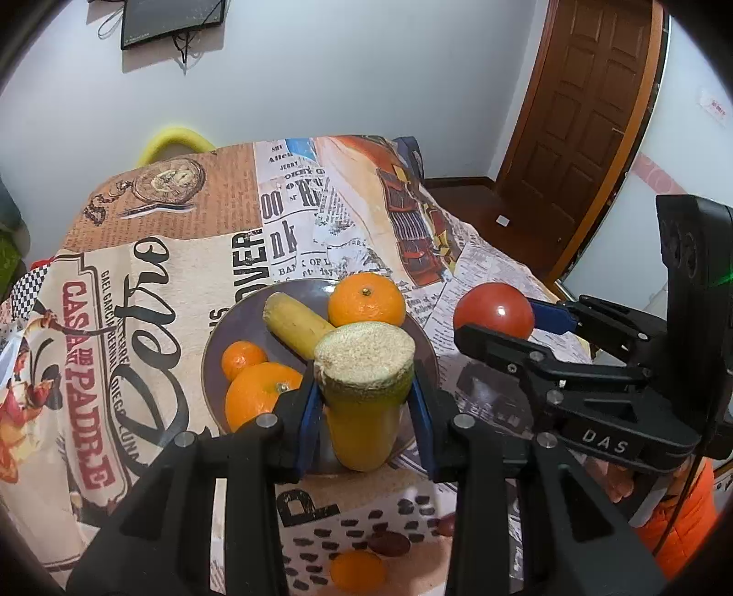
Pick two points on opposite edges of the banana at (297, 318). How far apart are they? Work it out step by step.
Actual size ≈ 3.7 cm
Endpoints: (280, 341), (307, 306)
Apparent size = √((307 - 280)² + (341 - 306)²) = 44 px
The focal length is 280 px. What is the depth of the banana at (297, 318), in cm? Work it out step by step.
Distance from the camera = focal length · actual size / apparent size = 280 · 3.7 / 44 = 23.5 cm
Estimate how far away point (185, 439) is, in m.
0.06
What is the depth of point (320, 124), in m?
1.12
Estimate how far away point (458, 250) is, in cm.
37.3
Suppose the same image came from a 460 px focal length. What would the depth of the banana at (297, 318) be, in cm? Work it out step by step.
Distance from the camera = focal length · actual size / apparent size = 460 · 3.7 / 44 = 38.7 cm
